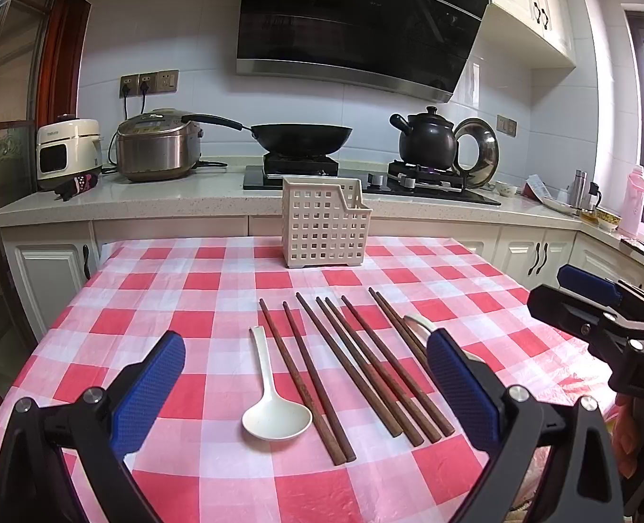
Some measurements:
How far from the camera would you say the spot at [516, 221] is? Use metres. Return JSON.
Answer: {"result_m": 0.771}
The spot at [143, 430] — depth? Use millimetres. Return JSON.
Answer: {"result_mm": 69}
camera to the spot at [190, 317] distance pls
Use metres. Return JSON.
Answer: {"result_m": 0.341}
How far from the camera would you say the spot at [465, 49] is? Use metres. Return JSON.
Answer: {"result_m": 0.847}
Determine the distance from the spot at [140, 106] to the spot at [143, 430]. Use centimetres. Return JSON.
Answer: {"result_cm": 123.3}
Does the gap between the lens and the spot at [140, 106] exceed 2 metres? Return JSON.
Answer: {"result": false}
